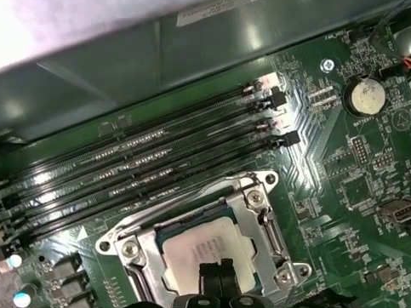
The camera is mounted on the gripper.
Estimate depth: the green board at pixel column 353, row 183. 192 millimetres
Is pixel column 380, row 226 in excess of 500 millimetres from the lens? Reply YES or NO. NO
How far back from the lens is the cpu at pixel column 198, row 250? 174 millimetres
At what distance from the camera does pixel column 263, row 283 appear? 181 millimetres
